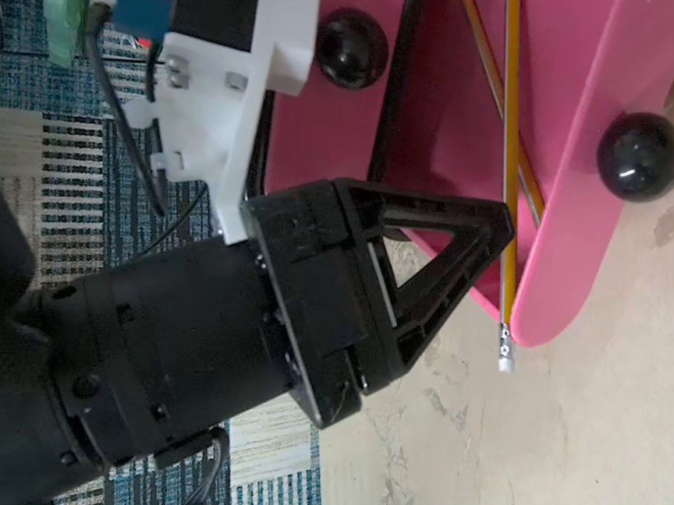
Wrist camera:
From the viewpoint of this photo, the yellow pencil seen at (512, 100) is 24 centimeters away.
The camera sees point (532, 51) at a depth of 24 centimeters.
In camera coordinates, point (612, 371) has a depth of 28 centimeters.
Of the pair point (7, 295) and point (367, 86), the one farther out is point (367, 86).
